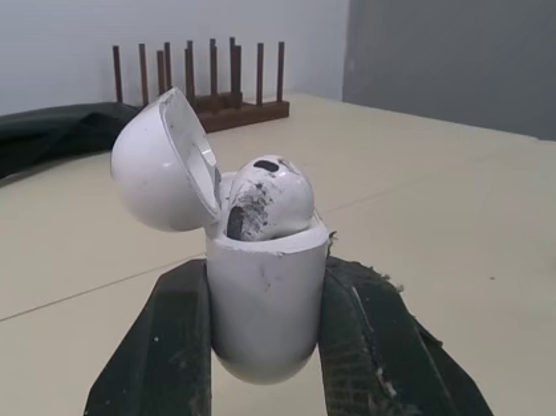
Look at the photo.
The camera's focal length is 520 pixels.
the lid width estimate - 1.7 cm
